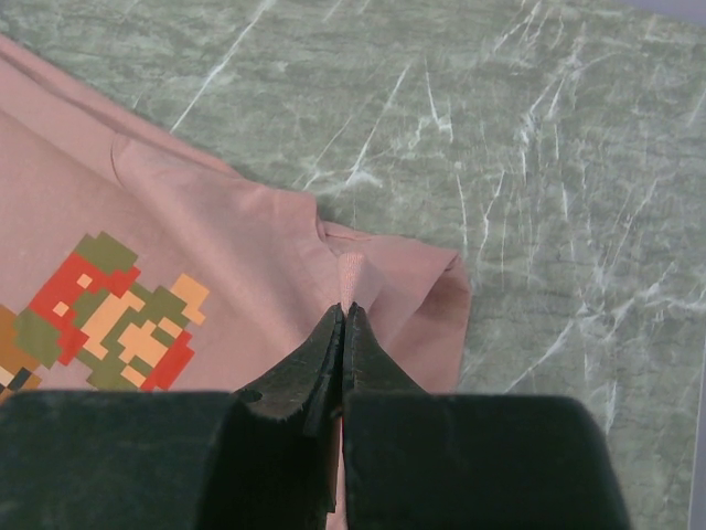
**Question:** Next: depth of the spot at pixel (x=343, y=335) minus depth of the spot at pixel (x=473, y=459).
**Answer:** 3.3 inches behind.

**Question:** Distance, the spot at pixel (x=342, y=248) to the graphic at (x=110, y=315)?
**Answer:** It comes to 5.7 inches.

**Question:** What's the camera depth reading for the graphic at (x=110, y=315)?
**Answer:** Around 10.2 inches.

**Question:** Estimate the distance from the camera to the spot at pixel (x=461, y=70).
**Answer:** 12.2 inches from the camera.

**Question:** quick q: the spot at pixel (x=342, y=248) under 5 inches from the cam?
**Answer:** No

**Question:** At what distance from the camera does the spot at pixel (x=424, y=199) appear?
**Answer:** It's about 11.4 inches away.

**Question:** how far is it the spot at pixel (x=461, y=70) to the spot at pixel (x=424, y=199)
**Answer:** Roughly 4.1 inches in a straight line.

